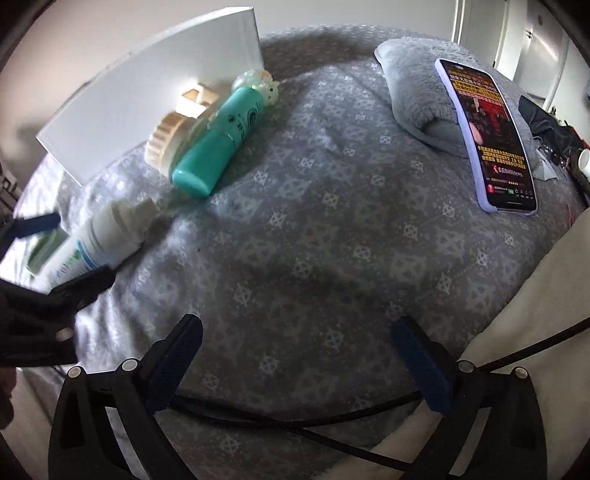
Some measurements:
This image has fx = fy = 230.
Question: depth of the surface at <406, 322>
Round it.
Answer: 10 centimetres

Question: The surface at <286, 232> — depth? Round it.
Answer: 17 centimetres

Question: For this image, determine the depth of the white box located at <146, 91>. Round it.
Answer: 18 centimetres

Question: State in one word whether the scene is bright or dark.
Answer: Bright

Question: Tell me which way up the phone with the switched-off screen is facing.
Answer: Face up, but its screen is on

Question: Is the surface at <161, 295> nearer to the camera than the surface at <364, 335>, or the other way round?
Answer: the surface at <364, 335>

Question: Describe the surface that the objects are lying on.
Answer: Grey patterned fabric

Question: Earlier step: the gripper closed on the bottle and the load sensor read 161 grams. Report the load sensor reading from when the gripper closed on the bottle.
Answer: The load sensor read 161 grams.

